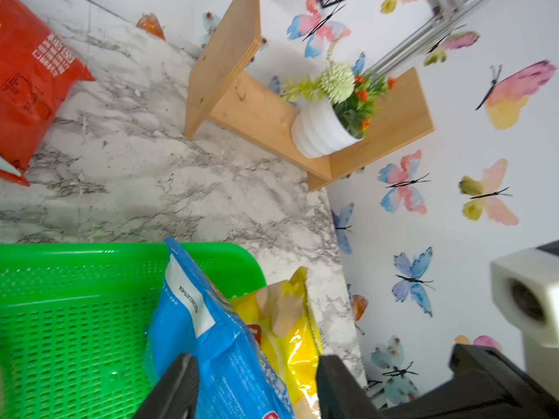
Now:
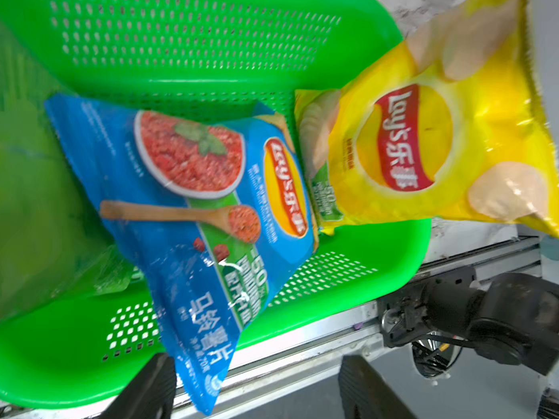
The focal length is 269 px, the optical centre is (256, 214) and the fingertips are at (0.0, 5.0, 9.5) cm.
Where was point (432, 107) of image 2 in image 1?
[268, 348]
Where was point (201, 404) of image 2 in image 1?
out of view
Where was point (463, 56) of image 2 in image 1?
[280, 322]
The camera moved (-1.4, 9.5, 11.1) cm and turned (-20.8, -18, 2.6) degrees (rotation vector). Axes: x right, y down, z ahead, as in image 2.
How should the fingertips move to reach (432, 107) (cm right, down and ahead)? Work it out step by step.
Same point in image 1: (268, 348)
Lens distortion: small, but non-square pixels can throw off triangulation
Depth ≈ 18.9 cm
Right of the camera ≈ 12.4 cm
Down from the camera ≈ -7.1 cm
Offset = (right, down, depth) - fingertips = (12.4, -7.1, 18.9) - (0.0, 5.0, 9.5) = (12.4, -12.1, 9.4) cm
Is that point where the fingertips would close? no
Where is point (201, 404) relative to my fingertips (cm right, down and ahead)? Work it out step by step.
Same point in image 1: out of view, so can't triangulate
Depth ≈ 12.5 cm
Right of the camera ≈ -2.6 cm
Down from the camera ≈ 8.3 cm
Offset = (right, down, depth) - fingertips = (-2.6, 8.3, 12.5) - (0.0, 5.0, 9.5) = (-2.6, 3.3, 3.0) cm
Is that point where the fingertips would close? no
